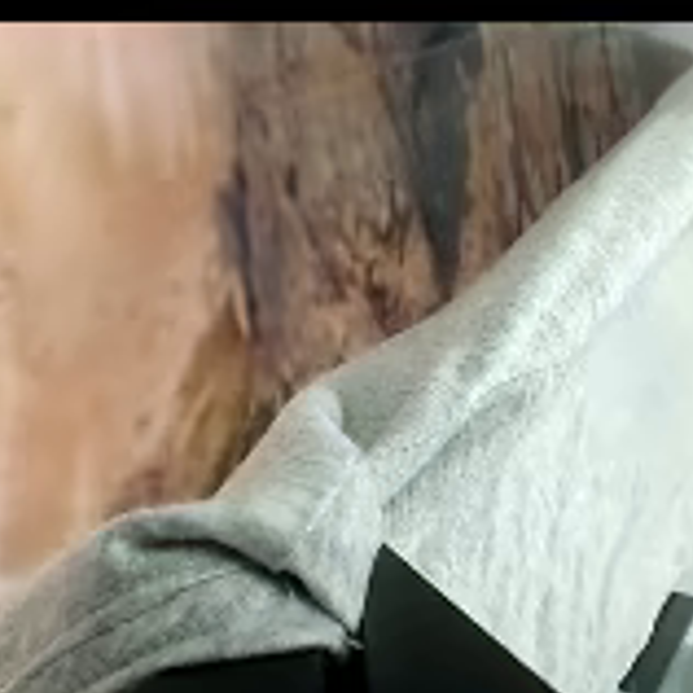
Find the depth of the spot at (x=85, y=335). Use centimeters. Digits only.
Answer:
28.4
Depth of the spot at (x=120, y=103) from the viewer? Use centimeters. Digits only.
Answer:
29.5
Report the depth value at the spot at (x=164, y=401). Use centimeters. Digits only.
Answer:
30.8
How far back from the lens is the spot at (x=81, y=379)? Use centimeters. Digits only.
Answer:
28.3
